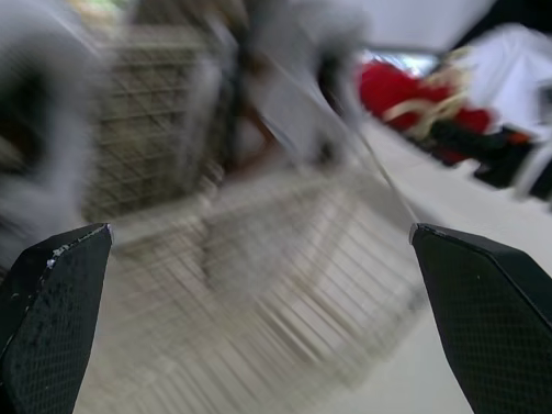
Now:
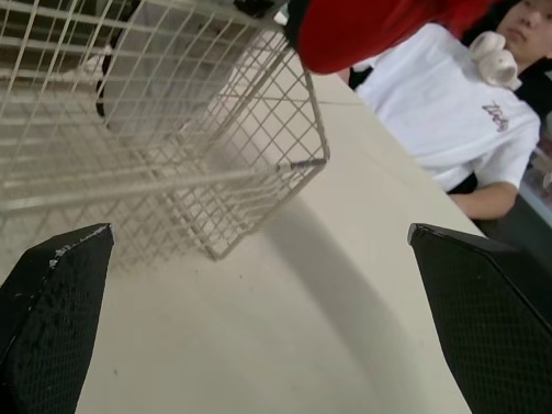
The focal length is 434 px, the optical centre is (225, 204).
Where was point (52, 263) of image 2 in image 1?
on the gripper
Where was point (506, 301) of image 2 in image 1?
on the gripper
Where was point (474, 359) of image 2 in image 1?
on the gripper
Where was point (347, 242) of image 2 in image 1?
hidden
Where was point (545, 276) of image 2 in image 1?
on the gripper
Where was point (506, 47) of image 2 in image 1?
out of view
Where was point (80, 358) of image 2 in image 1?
on the gripper
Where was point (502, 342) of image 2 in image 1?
on the gripper
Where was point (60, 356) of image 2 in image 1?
on the gripper
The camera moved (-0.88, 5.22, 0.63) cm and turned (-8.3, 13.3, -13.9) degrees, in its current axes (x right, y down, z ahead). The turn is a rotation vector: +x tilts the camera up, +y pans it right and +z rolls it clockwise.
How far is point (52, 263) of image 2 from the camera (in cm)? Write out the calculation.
Match in image 1: it moves with the camera, so can't triangulate
Depth by eye ≈ 7.1 cm
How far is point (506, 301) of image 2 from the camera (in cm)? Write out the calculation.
Match in image 1: it moves with the camera, so can't triangulate
Depth by eye ≈ 6.7 cm
